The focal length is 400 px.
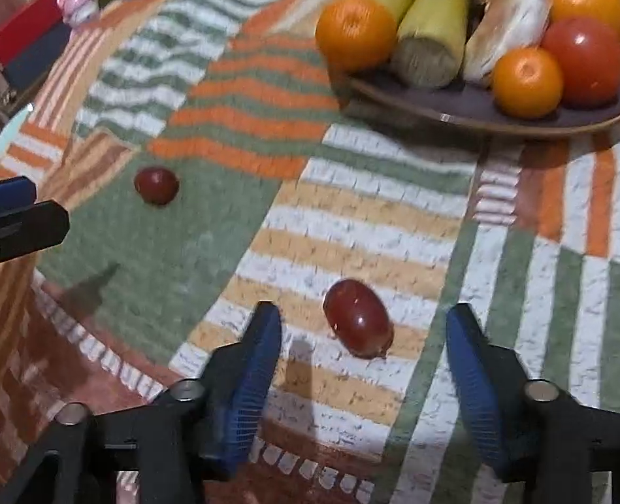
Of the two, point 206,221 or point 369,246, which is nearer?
point 369,246

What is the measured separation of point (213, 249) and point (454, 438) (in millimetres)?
124

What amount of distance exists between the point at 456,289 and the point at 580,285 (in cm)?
5.0

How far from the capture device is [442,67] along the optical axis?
171 mm

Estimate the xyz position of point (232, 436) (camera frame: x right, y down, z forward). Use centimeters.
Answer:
(-1.6, 3.7, 7.4)

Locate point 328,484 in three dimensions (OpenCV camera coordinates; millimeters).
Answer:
(4, 73, 113)

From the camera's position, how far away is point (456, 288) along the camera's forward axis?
140 mm

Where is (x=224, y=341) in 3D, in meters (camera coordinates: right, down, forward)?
(-0.033, 0.035, 0.151)

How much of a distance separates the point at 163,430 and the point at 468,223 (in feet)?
0.430

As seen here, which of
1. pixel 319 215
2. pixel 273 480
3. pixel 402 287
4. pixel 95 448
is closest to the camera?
pixel 95 448

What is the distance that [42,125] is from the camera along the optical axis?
303 millimetres

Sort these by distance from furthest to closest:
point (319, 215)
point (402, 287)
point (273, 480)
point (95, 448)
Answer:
point (319, 215) → point (402, 287) → point (273, 480) → point (95, 448)

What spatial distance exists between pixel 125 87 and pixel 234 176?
16.5 cm

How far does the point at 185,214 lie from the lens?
7.60 inches

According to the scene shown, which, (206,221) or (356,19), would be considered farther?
(206,221)

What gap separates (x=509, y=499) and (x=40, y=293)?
215 millimetres

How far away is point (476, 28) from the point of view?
194 millimetres

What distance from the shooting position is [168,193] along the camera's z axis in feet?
0.654

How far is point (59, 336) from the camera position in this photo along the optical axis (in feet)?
0.507

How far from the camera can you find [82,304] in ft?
0.549

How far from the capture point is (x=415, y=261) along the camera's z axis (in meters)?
0.149

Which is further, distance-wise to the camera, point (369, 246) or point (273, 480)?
point (369, 246)

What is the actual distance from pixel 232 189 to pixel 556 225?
14.8cm
